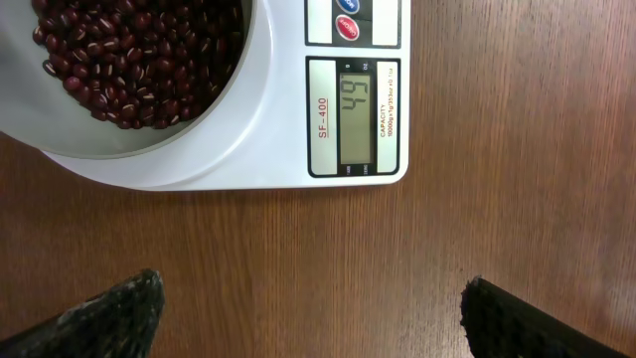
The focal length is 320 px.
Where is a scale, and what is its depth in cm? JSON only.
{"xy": [303, 128], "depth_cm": 18.5}
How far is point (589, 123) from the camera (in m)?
0.218
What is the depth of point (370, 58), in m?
0.187
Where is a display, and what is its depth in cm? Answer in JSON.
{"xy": [356, 147], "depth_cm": 19.2}
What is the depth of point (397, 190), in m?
0.216
